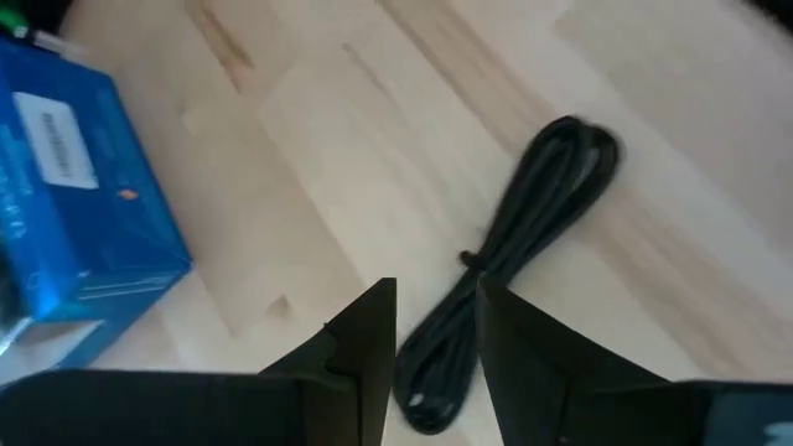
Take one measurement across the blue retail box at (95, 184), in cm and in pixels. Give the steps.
Actual span ~ 21.0 cm
Edge pixels: (95, 71), (95, 357)
Span in pixels = 357 - 71 = 286 px
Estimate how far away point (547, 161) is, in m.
0.158
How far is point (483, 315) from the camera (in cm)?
9.5
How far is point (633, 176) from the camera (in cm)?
16.0
